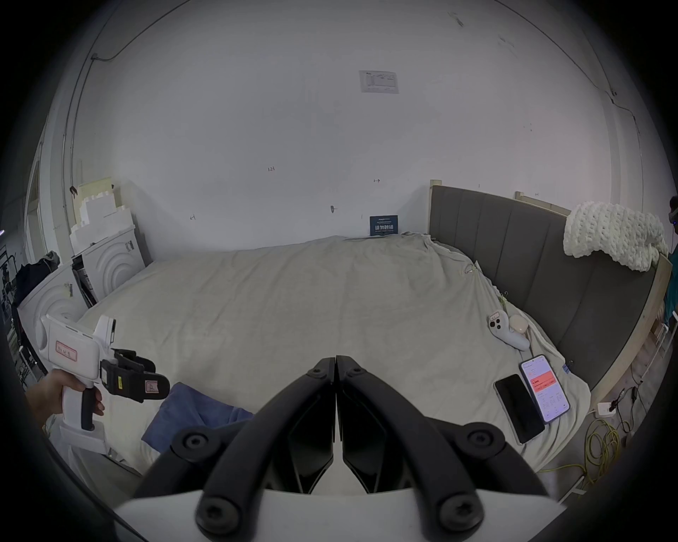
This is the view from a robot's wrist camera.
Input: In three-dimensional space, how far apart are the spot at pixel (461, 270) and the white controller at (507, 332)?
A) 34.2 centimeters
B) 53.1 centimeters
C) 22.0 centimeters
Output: A
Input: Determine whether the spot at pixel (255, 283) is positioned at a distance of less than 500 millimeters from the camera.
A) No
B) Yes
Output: A
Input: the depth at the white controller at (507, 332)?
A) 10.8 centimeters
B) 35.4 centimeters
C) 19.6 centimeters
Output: B
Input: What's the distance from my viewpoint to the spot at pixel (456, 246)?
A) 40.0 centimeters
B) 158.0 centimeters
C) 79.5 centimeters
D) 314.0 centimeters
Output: C
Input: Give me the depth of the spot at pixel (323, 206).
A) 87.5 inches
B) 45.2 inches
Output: B
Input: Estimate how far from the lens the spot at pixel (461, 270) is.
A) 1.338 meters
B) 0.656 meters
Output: B
